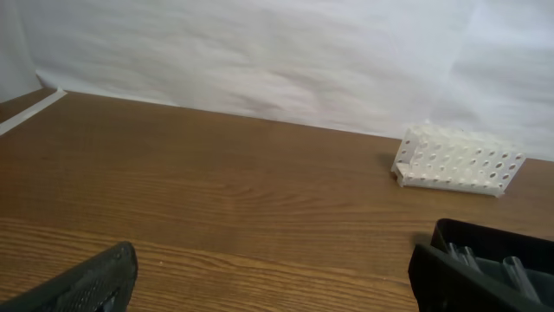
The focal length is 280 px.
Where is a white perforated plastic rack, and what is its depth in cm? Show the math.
Location: (453, 159)
Edge pixels: (397, 153), (519, 166)
Size in the image = √((519 - 397)² + (166 - 153)²) = 123 px
Actual size ≈ 18.7 cm
Depth = focal length × actual size / size in the image = 280 × 18.7 / 123 = 42.6 cm
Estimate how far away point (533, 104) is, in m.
0.564
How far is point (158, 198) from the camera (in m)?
0.367
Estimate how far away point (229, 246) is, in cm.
31.4
